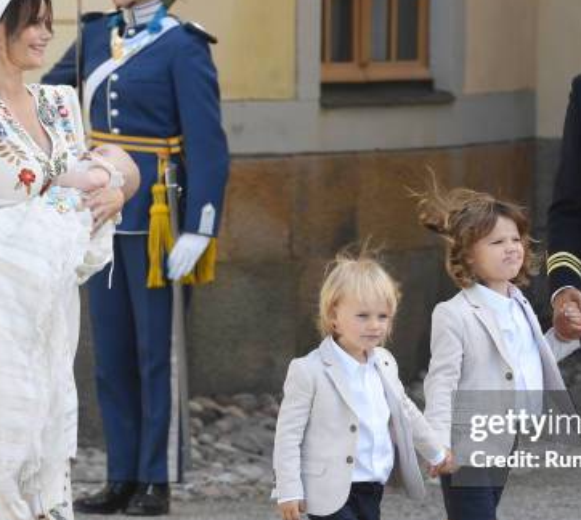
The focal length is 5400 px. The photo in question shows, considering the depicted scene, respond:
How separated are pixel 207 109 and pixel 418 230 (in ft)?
20.0

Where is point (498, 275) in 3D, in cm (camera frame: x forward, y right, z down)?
(1331, 51, 4)

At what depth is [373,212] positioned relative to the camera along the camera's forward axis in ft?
77.4

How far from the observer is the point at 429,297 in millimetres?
24259

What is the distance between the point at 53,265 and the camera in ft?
43.3

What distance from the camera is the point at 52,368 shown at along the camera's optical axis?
43.7 feet

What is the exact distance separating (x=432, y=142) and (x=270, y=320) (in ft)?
6.23

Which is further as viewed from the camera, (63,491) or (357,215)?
(357,215)

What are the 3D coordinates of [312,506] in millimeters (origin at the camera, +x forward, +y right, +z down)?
(12661, 51, 578)

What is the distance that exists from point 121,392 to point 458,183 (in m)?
6.31

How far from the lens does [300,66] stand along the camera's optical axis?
896 inches

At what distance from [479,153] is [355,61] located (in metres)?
1.24

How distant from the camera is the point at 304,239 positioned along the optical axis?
75.2ft

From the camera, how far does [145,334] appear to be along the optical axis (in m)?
18.3

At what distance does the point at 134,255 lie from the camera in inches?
717

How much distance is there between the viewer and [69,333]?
13516 millimetres

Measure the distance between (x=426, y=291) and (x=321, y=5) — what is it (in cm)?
157

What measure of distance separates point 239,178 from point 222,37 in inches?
23.9

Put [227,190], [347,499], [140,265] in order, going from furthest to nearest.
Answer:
1. [227,190]
2. [140,265]
3. [347,499]

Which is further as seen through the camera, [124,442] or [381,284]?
[124,442]

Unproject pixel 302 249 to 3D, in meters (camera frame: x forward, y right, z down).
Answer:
(22.89, 0.05, -0.04)

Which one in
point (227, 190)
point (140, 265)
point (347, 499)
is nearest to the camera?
point (347, 499)

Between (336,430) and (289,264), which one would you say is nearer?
(336,430)
